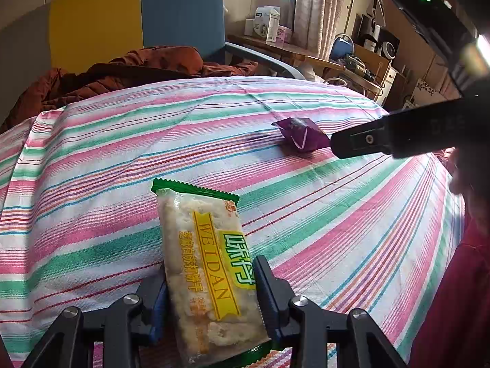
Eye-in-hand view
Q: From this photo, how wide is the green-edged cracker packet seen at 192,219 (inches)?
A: 2 in
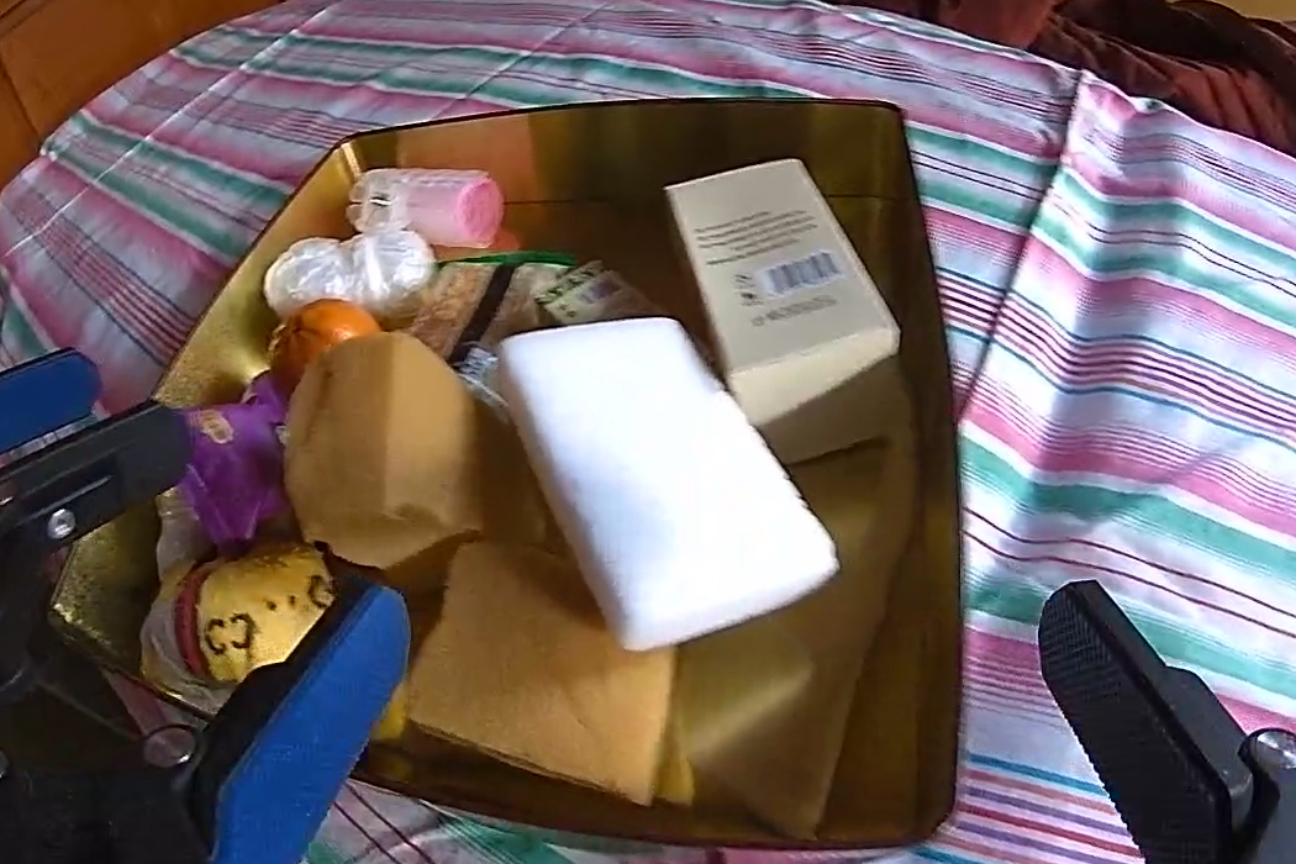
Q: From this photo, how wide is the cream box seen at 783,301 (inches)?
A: 2 in
